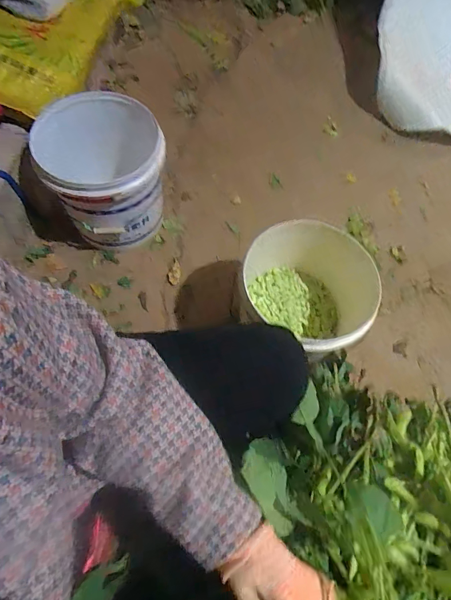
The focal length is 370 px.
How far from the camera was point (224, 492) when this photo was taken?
34.3 centimetres

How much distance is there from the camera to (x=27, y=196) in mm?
819

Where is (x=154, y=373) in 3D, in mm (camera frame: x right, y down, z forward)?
(-73, 75, 379)

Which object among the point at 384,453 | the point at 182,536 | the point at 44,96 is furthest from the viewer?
the point at 44,96

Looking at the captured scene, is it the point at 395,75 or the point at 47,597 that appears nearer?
the point at 47,597

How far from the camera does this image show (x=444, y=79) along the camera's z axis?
3.900ft

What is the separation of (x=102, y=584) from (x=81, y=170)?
797 millimetres

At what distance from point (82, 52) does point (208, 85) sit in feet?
1.423

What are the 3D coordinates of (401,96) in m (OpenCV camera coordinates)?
(0.576, -0.666, 1.211)

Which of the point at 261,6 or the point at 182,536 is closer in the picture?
the point at 182,536

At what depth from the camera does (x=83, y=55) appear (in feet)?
2.700

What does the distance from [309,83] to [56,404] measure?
1215mm

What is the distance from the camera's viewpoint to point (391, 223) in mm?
1032

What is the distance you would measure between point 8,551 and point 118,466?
0.124m

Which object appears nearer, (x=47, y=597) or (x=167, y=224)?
(x=47, y=597)

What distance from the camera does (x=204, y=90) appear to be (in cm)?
114.8

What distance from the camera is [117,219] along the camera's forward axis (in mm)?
779

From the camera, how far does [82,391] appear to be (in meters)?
0.306

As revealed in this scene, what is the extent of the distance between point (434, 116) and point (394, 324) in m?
0.786

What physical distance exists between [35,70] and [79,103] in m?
0.097

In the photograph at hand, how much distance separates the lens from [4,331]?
7.47 inches

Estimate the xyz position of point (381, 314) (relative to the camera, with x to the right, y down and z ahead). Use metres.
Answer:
(0.367, 0.033, 0.872)

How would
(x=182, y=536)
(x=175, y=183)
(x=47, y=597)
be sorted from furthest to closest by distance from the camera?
(x=175, y=183) > (x=182, y=536) > (x=47, y=597)
